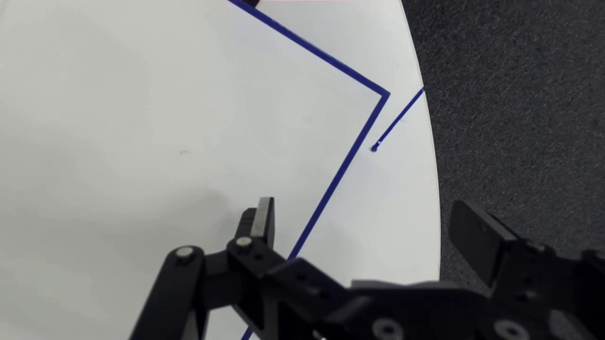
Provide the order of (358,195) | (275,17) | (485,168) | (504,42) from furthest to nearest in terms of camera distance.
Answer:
(485,168) > (504,42) > (358,195) > (275,17)

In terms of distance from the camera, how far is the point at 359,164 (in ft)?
0.781

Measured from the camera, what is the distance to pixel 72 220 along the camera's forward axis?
208 millimetres

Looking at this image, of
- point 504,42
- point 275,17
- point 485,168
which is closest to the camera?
point 275,17

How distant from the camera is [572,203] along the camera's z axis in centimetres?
128.5

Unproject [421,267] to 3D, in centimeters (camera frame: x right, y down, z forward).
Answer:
(10.6, 8.4, 27.5)

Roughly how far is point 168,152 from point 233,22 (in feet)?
0.298

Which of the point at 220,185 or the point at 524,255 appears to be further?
the point at 220,185

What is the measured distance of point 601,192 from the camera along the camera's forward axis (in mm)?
1300

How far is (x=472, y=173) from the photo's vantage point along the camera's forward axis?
3.777 ft

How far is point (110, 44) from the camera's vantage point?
18.6 cm

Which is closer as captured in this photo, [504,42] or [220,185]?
[220,185]

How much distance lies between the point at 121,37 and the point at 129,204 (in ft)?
0.340

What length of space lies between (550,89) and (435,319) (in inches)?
53.96

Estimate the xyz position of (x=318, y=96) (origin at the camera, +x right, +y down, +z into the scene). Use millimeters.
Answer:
(14, -49, 218)

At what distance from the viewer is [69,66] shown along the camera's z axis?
0.607 feet

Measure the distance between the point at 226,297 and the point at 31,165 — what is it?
0.545ft

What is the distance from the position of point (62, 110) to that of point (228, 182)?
0.106m

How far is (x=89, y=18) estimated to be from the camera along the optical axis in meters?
0.181

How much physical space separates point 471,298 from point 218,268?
0.076 meters

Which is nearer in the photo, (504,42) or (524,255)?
(524,255)

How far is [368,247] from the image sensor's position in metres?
0.259

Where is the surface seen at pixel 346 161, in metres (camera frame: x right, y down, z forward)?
(0.035, -0.006, 0.235)
